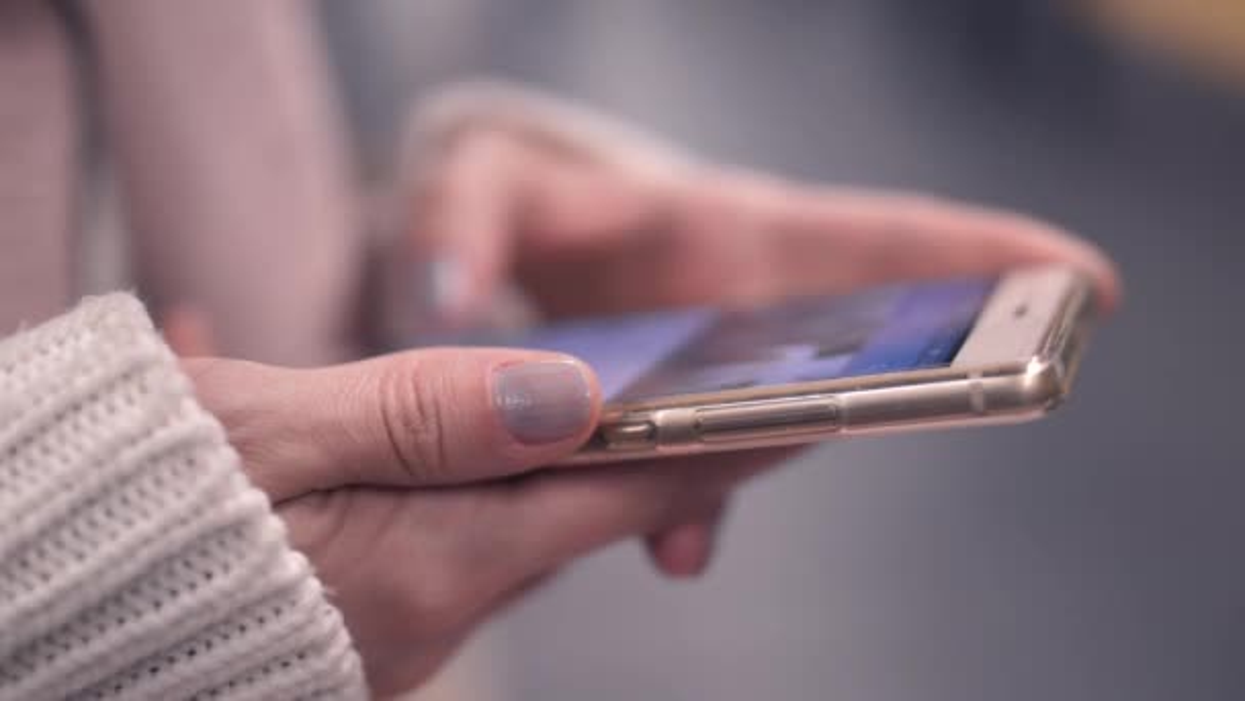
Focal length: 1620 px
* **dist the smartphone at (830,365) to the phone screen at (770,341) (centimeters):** 3.7
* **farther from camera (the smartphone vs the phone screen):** phone screen
